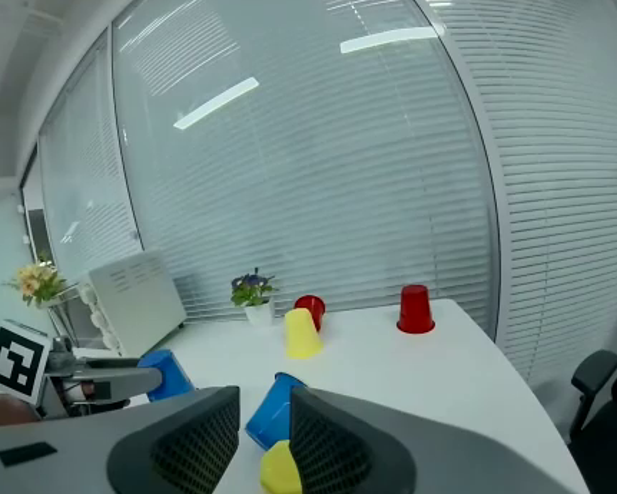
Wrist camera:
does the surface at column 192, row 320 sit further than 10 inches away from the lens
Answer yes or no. yes
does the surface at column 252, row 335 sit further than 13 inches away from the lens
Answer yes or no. yes
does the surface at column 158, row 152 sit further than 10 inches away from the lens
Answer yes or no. yes
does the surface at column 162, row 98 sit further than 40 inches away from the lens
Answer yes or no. no
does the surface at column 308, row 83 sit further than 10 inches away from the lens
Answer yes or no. yes
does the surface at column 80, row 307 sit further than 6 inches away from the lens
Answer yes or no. yes
